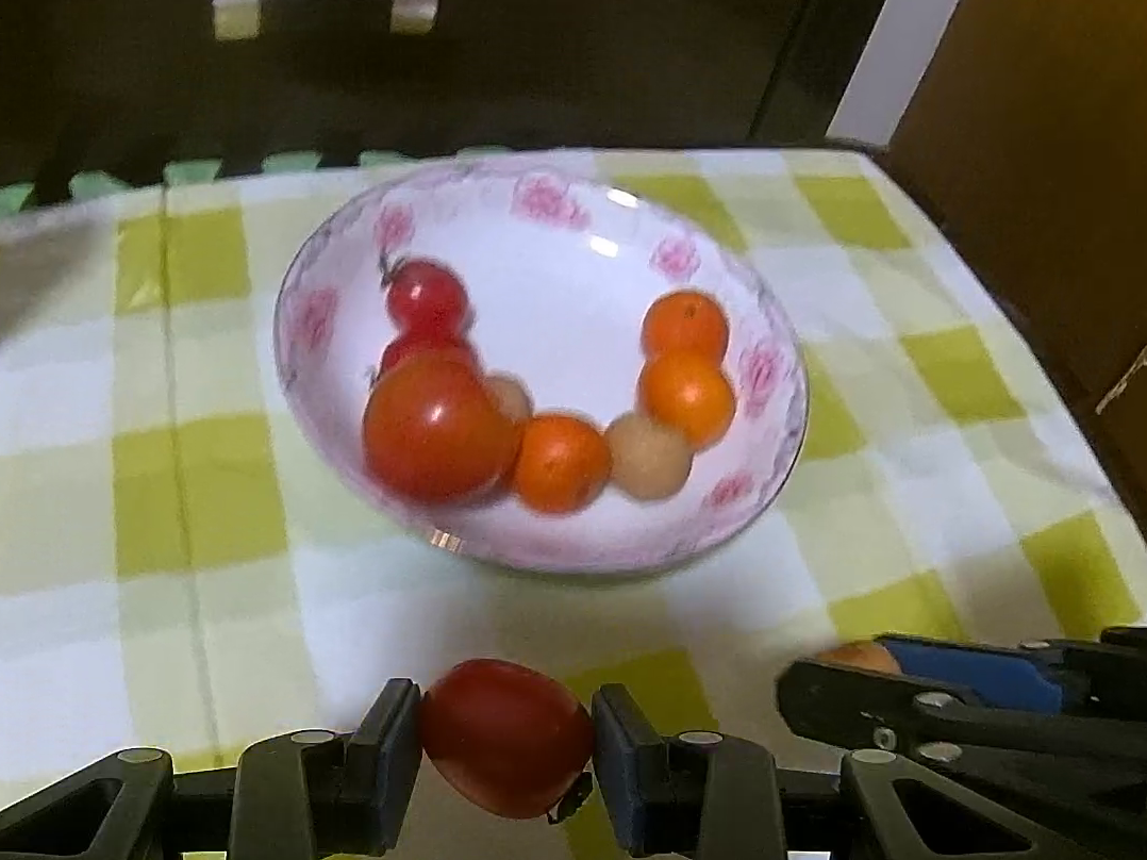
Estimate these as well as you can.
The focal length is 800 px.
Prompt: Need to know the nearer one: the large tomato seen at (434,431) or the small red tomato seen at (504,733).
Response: small red tomato

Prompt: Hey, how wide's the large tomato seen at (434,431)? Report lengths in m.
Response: 0.04

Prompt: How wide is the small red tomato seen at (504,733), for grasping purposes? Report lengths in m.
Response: 0.03

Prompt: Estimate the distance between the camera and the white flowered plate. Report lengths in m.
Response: 0.31

